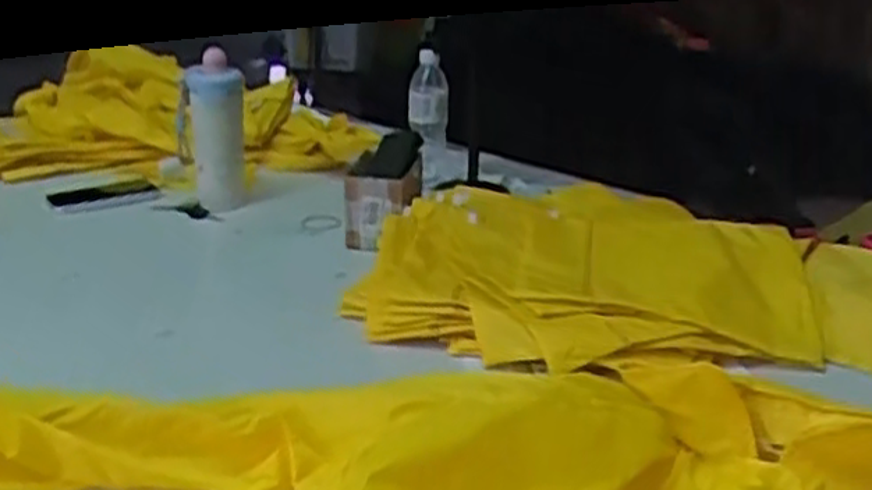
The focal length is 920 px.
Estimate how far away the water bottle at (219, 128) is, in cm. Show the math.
Edges: (213, 45), (218, 212)
Actual size ≈ 25.3 cm
Size in pixels = √((218 − 213)² + (212 − 45)²) = 167 px
Distance from the camera = focal length × actual size / size in pixels = 920 × 25.3 / 167 = 139.4 cm
